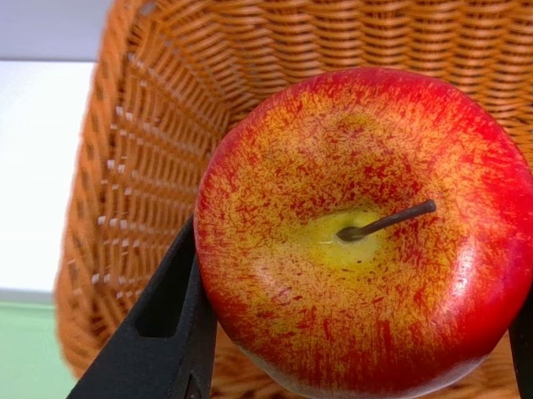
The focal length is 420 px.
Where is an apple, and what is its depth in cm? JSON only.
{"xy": [368, 313], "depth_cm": 7.5}
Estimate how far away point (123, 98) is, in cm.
19.0
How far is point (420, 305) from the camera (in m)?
0.074
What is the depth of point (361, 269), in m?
0.078
